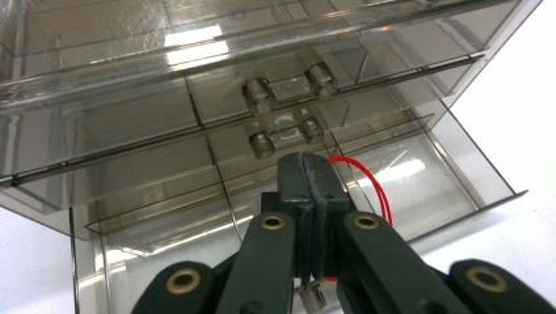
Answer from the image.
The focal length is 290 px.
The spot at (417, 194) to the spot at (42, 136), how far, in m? approx. 0.191 m
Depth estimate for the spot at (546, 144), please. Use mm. approx. 206 mm
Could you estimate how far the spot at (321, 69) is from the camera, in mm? approx. 107 mm
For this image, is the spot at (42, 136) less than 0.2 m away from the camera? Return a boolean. true
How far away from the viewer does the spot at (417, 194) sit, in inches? approx. 7.1 in
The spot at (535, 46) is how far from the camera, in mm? approx. 263 mm
